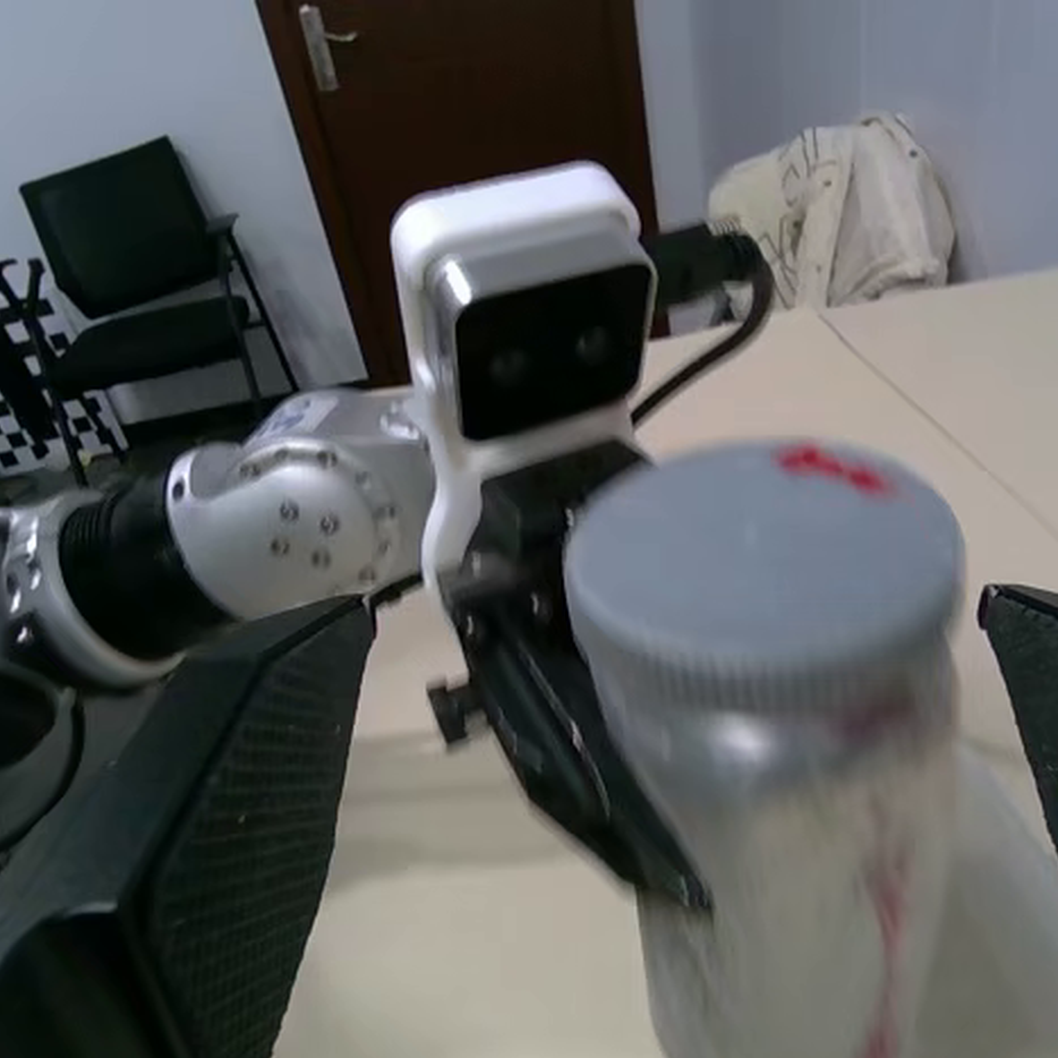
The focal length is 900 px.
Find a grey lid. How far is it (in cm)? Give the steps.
Position in the image: (753, 576)
Edge pixels: (565, 576), (961, 576)
Apparent size = 961 − 565 = 396 px
True size ≈ 5.0 cm
Depth = focal length × true size / apparent size = 900 × 5.0 / 396 = 11.4 cm
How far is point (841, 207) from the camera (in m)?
1.289
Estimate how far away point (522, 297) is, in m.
0.167
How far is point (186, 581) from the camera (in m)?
0.261
